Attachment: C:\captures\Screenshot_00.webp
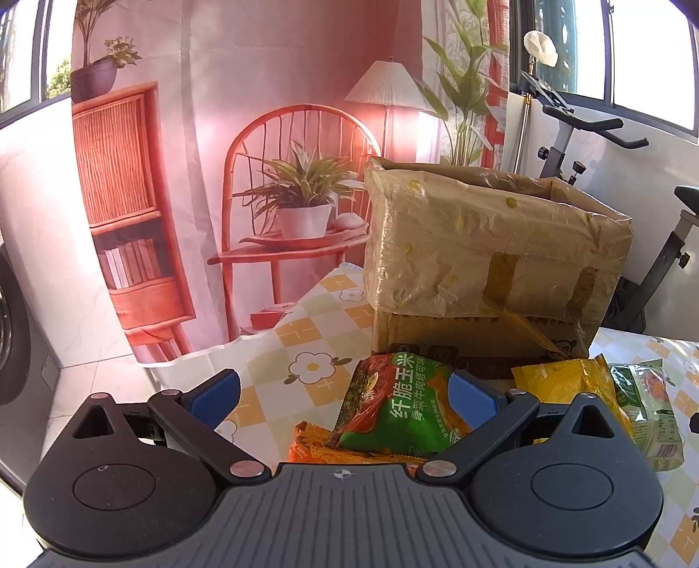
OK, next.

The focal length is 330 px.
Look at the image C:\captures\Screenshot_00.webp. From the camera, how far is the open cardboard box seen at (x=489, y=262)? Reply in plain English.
Depth: 280 mm.
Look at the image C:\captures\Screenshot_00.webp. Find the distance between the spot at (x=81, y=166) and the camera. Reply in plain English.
Maybe 481 mm.
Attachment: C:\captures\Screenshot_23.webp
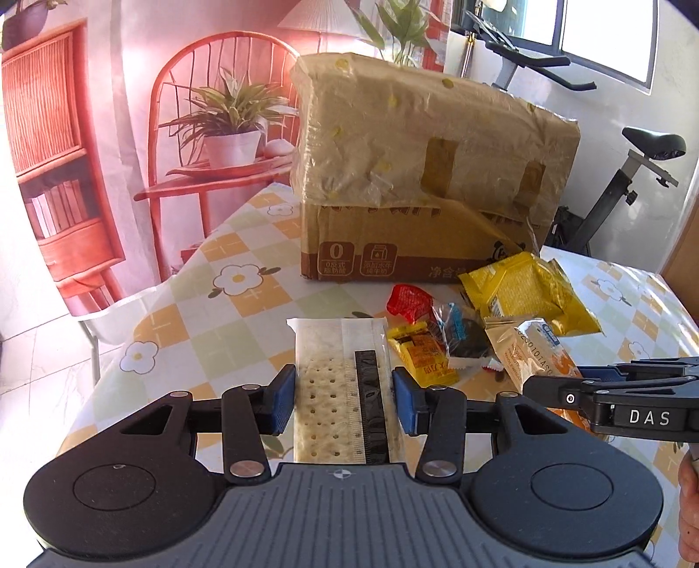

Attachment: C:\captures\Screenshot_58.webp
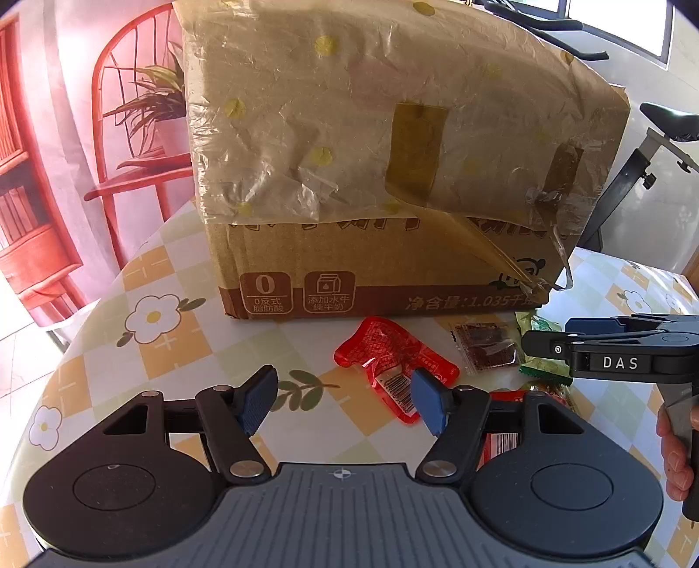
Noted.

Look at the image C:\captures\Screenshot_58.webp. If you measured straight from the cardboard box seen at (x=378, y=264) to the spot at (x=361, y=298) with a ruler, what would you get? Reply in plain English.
Approximately 33 mm.
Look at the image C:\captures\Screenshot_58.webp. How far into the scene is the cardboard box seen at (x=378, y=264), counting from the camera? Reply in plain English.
It's about 211 mm away.
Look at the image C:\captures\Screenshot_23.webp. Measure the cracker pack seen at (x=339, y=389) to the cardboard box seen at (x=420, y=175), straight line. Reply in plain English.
About 211 mm, straight-line.
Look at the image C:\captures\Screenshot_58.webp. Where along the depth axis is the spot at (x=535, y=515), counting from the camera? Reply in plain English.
It's 41 mm away.
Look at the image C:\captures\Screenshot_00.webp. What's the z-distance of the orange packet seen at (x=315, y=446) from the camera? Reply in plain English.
About 244 mm from the camera.
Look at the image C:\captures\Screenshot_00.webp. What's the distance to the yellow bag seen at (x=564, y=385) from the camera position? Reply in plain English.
I'd estimate 246 mm.
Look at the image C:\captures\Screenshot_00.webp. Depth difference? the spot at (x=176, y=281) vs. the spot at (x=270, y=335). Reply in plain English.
Depth difference is 272 mm.
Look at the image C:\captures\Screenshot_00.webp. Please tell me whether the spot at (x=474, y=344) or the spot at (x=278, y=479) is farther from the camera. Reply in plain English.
The spot at (x=474, y=344) is more distant.
